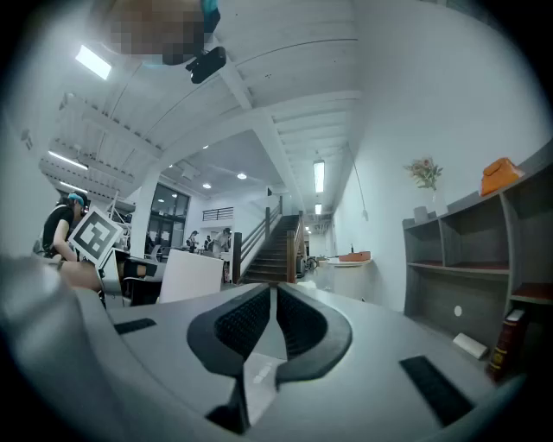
Operator: What is the direct line distance between the surface at x=279, y=276 and the surface at x=333, y=143? (Unit: metres)
Robot: 3.11
Operator: How far does the surface at x=348, y=203 sit from the surface at x=177, y=244? (Unit: metres)
Robot: 5.58
Operator: What's the distance to the surface at x=279, y=276 from the camera position? (Unit: metres)
Robot: 3.01
Operator: Distance of the surface at x=177, y=244 from the lens? (Unit: metres)
Robot: 4.10
Operator: How far is the surface at x=271, y=268 from the surface at x=250, y=140? (Unit: metres)
Robot: 3.06
Operator: What's the distance to the surface at x=348, y=203 from the camera position? (Unit: metres)
Robot: 2.60
Operator: What is the distance between the camera and the surface at x=333, y=143? (Unit: metres)
Robot: 2.07
